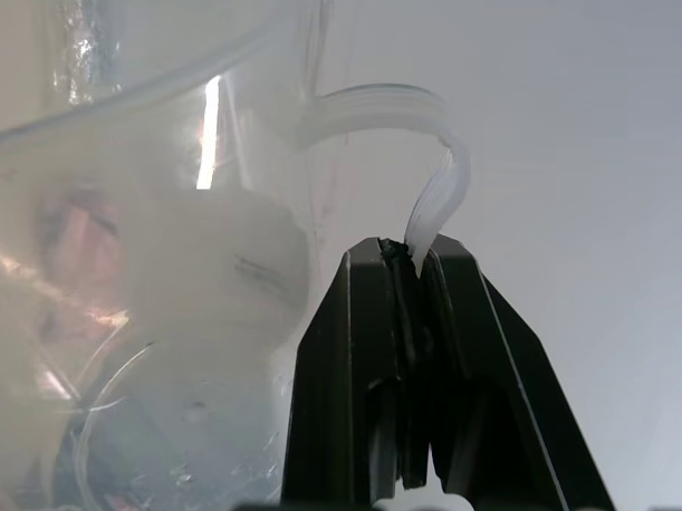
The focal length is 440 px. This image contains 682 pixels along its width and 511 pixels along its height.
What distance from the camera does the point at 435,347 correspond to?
6.1cm

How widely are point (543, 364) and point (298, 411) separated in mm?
33

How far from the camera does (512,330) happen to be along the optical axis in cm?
6.1

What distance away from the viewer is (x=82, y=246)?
123mm

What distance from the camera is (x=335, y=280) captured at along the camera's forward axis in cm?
6.9

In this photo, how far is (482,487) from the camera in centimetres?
5.8

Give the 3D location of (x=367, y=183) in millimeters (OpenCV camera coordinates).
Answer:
(8, -21, 131)

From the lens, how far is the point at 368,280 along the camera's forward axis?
68 millimetres

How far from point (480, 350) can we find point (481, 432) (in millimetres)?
11

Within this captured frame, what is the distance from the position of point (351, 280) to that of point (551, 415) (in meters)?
0.03

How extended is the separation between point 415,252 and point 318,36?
3.13 inches

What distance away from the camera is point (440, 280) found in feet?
0.22

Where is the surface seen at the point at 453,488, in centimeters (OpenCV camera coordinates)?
(1.6, 3.2, 6.1)

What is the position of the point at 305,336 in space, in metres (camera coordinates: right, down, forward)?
(-0.005, 0.011, 0.061)

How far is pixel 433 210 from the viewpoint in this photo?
82 millimetres

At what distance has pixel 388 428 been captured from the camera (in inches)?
2.29
